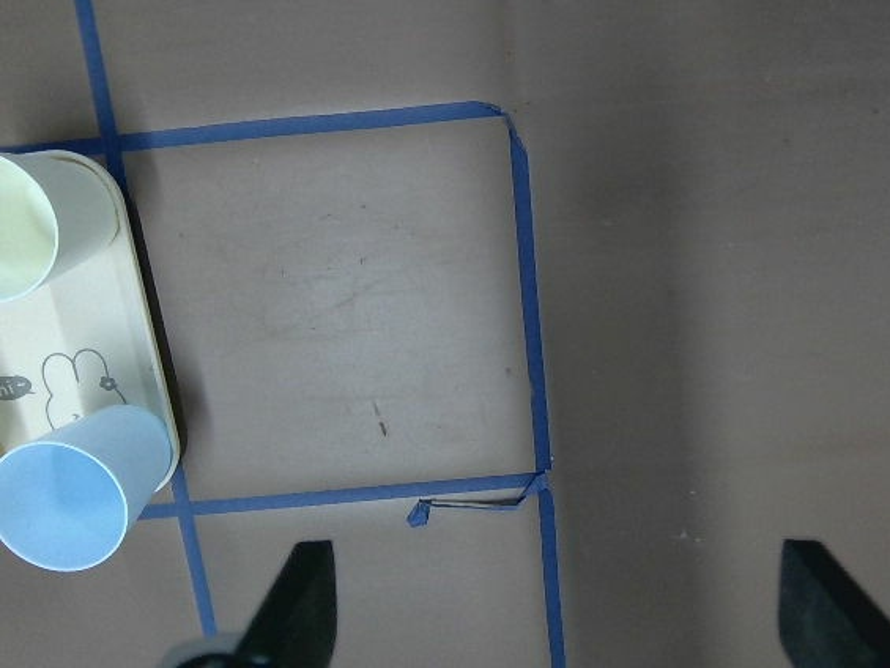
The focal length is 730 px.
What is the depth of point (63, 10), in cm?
41.5
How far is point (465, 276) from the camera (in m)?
0.45
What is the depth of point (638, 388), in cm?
46.8
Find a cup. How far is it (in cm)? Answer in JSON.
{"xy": [79, 486], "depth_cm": 45.1}
